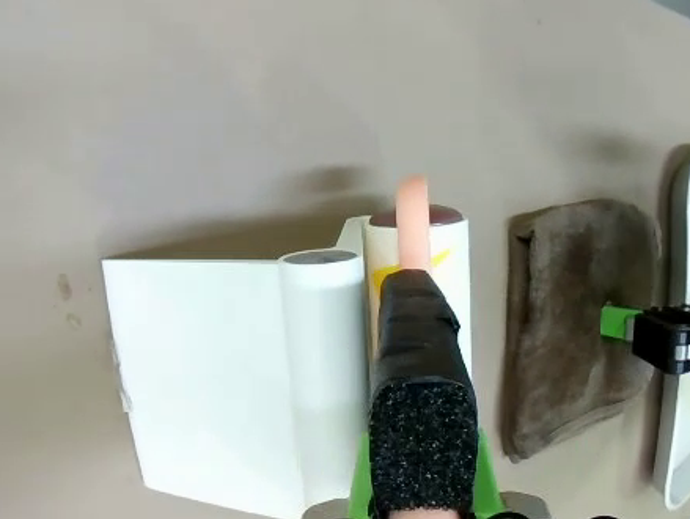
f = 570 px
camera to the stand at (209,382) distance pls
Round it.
20 cm

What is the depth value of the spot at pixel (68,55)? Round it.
20 cm

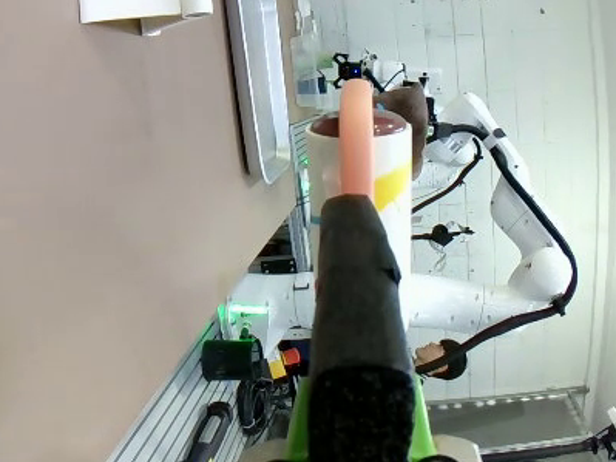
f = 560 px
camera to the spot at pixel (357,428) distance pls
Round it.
9 cm

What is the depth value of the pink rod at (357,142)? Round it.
18 cm

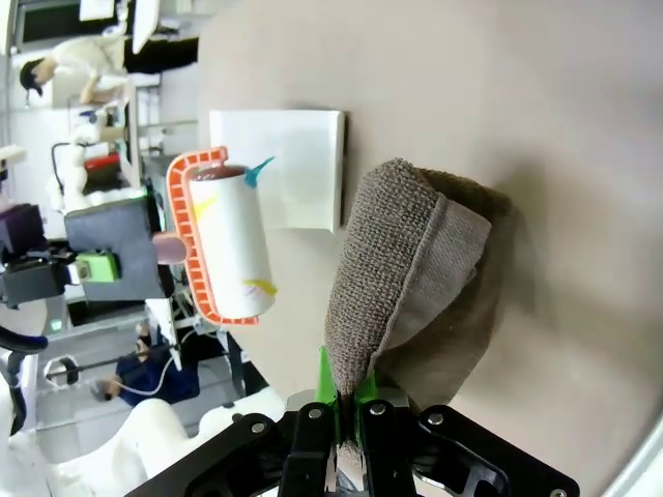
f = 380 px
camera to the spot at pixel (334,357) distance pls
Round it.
12 cm

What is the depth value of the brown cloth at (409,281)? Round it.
11 cm

